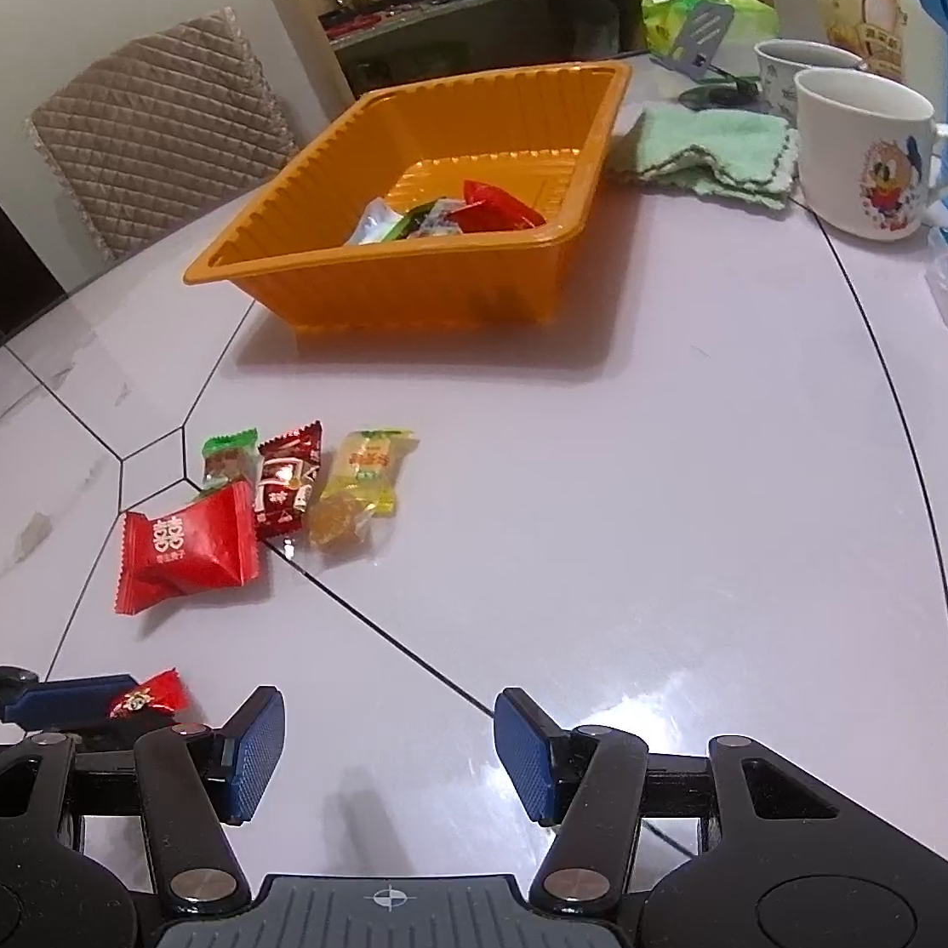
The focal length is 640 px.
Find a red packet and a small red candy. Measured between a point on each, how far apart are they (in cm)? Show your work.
Red packet: at (194, 549), depth: about 25.2 cm
Small red candy: at (166, 695), depth: about 23.1 cm
Offset across the image: about 5.7 cm
Depth offset = 25.2 - 23.1 = 2.1 cm
Straight-line distance = sqrt(offset across the image^2 + depth offset^2) = sqrt(5.7^2 + 2.1^2) = 6.1 cm
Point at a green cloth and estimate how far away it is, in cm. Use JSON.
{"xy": [733, 153], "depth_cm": 28.8}
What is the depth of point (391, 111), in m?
0.417
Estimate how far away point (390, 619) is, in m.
0.233
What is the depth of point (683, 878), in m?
0.055
